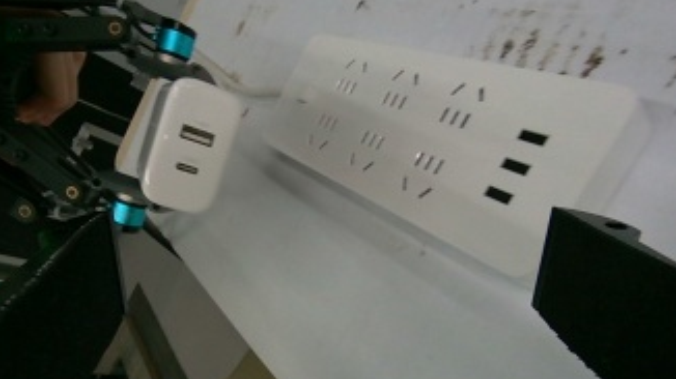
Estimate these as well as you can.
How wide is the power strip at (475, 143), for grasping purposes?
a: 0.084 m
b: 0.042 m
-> a
